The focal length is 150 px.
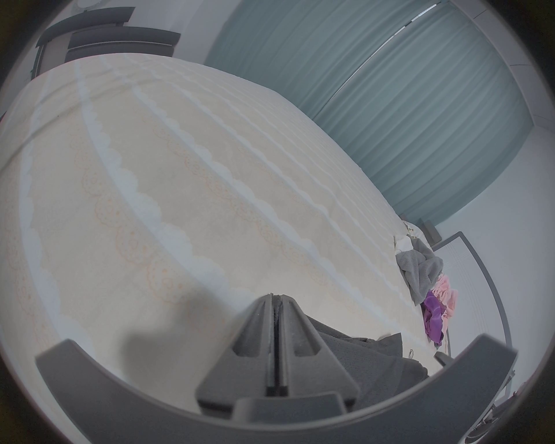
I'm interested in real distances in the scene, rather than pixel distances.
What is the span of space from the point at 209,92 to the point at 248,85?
18.72 inches

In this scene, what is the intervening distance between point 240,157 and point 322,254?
14.0 centimetres

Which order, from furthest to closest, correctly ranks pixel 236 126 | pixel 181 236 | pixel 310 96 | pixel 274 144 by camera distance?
1. pixel 310 96
2. pixel 274 144
3. pixel 236 126
4. pixel 181 236

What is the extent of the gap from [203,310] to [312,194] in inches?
7.57

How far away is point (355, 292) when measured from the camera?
149 mm

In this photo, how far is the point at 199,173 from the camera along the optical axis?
11.3 cm

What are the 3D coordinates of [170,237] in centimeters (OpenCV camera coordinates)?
(-6.2, 0.9, 7.7)

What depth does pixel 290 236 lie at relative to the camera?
5.36 inches

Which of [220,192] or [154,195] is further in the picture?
[220,192]

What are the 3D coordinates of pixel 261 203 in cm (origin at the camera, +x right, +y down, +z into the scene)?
(-1.5, -1.8, 13.8)

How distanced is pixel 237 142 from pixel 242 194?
92 mm

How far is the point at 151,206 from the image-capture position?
0.077 meters

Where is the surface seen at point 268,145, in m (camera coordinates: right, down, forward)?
(-0.013, -0.122, 0.220)

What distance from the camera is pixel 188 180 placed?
104 mm

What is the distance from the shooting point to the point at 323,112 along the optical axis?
1.129 meters

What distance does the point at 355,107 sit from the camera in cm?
100.5

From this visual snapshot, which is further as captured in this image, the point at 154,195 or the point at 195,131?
the point at 195,131

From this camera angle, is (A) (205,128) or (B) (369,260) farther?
(B) (369,260)

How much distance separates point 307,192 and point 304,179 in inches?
1.20

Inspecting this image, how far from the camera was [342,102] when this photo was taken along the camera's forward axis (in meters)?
1.020

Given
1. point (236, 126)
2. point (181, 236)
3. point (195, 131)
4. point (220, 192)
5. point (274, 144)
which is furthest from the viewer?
point (274, 144)

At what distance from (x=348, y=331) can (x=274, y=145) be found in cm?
27.1

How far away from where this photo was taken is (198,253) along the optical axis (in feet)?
0.269
